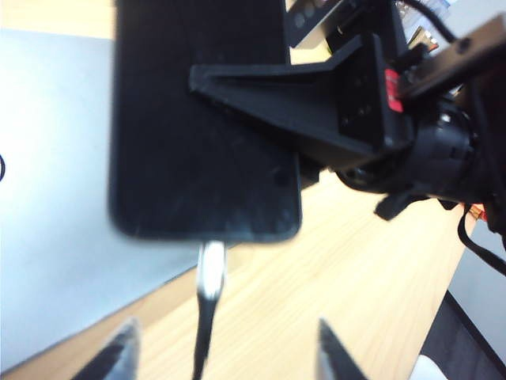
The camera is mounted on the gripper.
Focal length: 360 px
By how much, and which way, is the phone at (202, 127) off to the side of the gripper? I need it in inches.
0.6 inches left.
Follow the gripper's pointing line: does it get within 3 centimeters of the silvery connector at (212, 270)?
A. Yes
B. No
A
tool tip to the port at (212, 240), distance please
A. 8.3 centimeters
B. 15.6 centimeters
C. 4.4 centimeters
C
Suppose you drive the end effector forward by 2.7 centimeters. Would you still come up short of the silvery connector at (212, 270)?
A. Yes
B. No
A
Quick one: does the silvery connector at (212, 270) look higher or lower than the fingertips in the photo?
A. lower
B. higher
B
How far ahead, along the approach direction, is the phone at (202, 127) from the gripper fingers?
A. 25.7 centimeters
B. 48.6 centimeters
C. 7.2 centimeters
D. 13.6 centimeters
C
